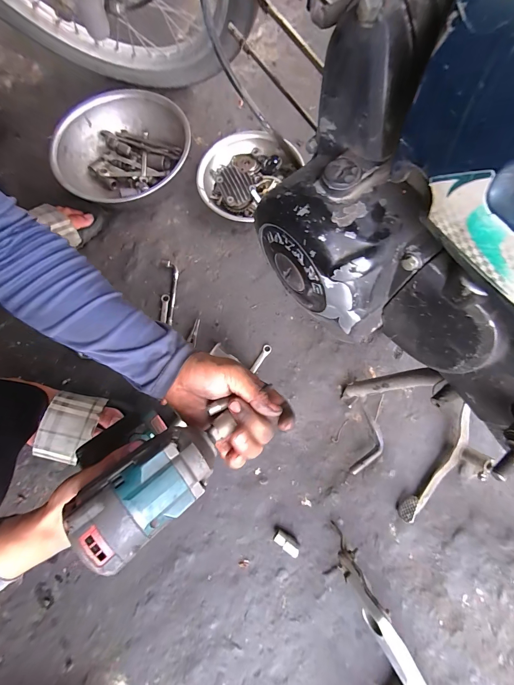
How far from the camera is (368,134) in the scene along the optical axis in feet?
0.590

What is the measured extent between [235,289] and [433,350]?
39.8cm

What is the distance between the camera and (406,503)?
1.502ft

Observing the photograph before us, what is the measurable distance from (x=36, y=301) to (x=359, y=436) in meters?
0.494

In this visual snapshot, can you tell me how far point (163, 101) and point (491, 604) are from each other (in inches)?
40.07

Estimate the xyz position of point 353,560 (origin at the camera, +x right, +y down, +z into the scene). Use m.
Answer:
(0.134, 0.301, 0.408)

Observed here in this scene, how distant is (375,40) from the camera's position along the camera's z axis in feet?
0.495

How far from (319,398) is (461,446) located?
231mm

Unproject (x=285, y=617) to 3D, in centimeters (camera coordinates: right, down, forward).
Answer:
(4.3, 41.0, 44.0)

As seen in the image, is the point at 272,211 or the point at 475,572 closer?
the point at 272,211

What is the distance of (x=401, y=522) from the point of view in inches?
18.46

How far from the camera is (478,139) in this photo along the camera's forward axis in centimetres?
11.5

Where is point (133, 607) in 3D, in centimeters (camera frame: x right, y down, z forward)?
(-18.6, 39.9, 44.4)

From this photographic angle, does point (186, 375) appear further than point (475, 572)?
No

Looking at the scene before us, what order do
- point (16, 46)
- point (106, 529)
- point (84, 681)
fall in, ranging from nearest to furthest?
point (106, 529)
point (84, 681)
point (16, 46)

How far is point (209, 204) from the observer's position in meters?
0.577

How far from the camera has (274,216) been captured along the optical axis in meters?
0.217

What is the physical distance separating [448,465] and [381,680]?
0.316 m

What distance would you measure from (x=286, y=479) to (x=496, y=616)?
0.355m

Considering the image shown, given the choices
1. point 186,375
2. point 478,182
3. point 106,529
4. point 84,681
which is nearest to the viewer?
point 478,182

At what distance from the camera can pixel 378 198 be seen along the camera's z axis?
0.629 ft

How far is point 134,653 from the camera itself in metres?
0.430

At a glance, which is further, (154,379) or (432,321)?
(154,379)
